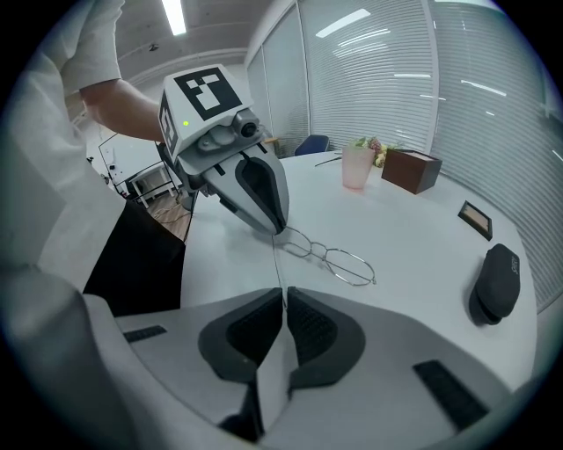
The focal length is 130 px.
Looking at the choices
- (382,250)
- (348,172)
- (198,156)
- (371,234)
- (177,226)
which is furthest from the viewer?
(177,226)

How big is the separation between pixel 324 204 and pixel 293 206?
0.065 m

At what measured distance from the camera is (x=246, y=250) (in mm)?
193

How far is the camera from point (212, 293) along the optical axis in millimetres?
141

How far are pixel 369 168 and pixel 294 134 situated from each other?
168.2 cm

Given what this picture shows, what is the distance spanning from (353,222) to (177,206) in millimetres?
2870

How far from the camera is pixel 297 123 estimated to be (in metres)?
1.408

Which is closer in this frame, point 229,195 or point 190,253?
point 229,195

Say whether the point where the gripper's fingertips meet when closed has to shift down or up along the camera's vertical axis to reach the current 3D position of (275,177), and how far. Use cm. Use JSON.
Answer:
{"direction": "up", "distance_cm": 11.1}

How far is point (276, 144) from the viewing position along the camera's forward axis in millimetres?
2211

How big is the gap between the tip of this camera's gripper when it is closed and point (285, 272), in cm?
5.4

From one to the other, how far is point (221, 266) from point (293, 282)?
0.102 m

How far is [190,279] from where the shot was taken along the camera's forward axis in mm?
156

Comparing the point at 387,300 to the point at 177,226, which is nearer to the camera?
the point at 387,300

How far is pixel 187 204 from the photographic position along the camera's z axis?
25.32 inches

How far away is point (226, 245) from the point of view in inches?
8.05

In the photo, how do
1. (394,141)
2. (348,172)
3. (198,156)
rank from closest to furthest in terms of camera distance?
(198,156), (348,172), (394,141)

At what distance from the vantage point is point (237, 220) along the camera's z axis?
10.07 inches

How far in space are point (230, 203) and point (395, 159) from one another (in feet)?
1.447

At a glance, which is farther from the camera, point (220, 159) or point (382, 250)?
point (382, 250)

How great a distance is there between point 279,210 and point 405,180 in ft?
1.276

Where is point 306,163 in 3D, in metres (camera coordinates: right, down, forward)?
(0.092, -0.251, 0.525)

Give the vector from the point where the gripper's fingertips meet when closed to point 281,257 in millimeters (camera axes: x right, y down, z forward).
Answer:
(2, -8, 73)

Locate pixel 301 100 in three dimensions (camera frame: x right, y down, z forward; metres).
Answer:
(0.187, -1.376, 1.167)

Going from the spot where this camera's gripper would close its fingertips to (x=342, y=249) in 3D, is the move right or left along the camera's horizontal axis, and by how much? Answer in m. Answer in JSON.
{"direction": "right", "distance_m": 0.089}

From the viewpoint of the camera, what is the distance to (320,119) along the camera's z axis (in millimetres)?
1062

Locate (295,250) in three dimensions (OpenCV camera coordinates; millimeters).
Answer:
(15, 38, 185)
